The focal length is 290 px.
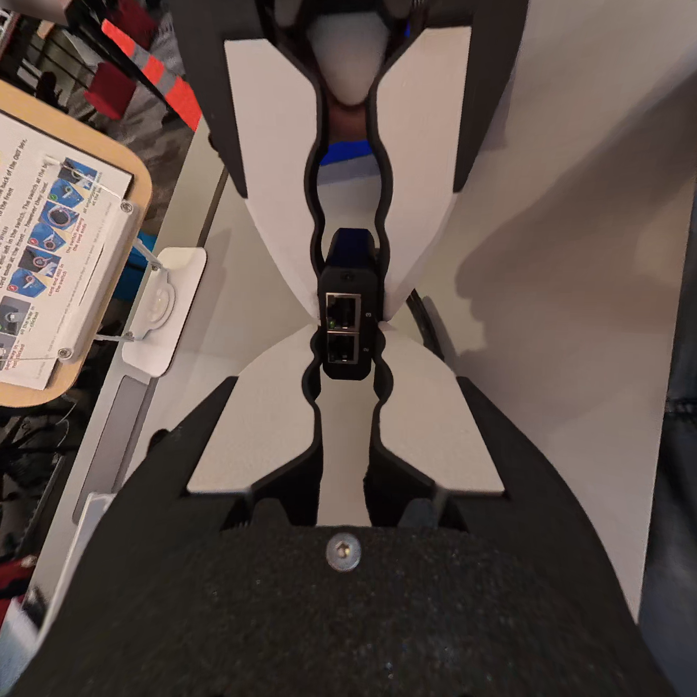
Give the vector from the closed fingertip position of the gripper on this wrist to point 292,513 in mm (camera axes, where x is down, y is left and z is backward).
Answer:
(175, 55, -149)

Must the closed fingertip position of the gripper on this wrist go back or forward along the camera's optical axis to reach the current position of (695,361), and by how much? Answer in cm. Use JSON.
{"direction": "forward", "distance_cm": 5.8}

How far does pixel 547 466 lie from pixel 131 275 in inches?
89.76

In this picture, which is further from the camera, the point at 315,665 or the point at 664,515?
the point at 664,515

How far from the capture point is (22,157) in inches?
12.96

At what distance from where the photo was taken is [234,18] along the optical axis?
80 millimetres

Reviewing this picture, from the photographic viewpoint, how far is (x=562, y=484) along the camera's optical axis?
0.207 ft

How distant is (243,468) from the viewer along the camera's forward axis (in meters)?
0.07

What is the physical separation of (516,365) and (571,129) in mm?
213

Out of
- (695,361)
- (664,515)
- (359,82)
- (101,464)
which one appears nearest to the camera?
(359,82)

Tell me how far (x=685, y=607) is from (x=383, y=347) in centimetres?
31.8

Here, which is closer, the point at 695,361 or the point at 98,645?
the point at 98,645

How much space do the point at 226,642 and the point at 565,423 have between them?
0.24 meters

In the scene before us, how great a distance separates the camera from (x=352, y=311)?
0.360 ft

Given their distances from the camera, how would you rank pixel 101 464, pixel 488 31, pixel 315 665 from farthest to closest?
pixel 101 464, pixel 488 31, pixel 315 665

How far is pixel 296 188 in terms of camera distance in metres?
0.10

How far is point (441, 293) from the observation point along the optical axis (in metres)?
0.28

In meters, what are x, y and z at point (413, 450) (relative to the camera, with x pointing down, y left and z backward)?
(0.025, -0.016, -0.071)

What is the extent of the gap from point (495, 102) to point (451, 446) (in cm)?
9.8

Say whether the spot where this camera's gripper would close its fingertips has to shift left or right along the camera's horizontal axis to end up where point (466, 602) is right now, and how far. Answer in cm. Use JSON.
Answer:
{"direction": "right", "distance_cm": 1.9}

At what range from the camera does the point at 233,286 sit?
0.43 m

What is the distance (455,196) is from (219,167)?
589 mm

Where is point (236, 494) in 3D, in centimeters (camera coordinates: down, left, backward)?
(3.1, 2.4, -6.2)

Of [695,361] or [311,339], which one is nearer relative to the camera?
[311,339]

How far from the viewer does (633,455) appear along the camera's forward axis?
188 millimetres

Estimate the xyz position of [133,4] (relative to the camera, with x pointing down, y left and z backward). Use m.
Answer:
(-3.620, 2.262, -3.075)

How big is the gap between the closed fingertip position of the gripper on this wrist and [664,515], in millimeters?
300
